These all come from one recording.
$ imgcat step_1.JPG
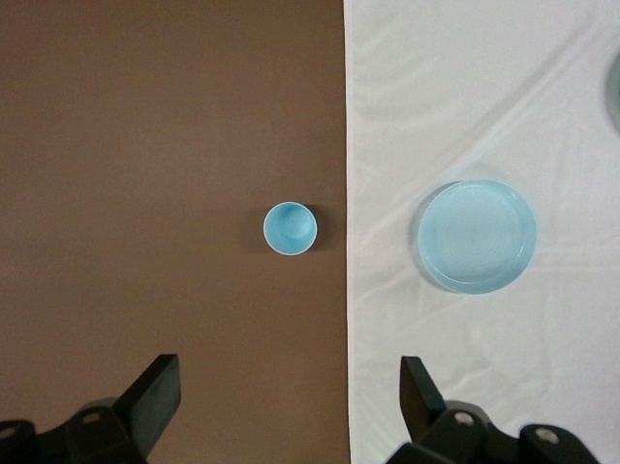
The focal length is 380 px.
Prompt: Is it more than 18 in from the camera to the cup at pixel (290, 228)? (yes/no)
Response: Yes.

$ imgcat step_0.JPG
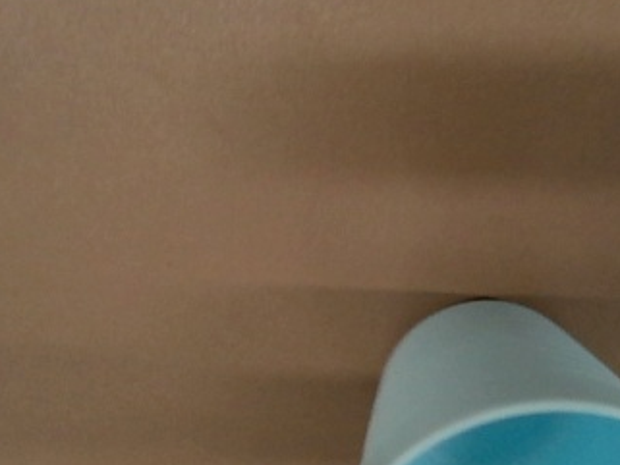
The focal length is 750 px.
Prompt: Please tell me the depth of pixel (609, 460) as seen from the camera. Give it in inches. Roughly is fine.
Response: 7 in.

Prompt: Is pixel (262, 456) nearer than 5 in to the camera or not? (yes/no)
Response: No.

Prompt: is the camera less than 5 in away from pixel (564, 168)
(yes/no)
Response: No.

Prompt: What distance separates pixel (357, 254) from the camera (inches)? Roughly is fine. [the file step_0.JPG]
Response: 8 in.

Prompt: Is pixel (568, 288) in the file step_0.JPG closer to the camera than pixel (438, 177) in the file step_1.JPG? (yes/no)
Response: Yes.

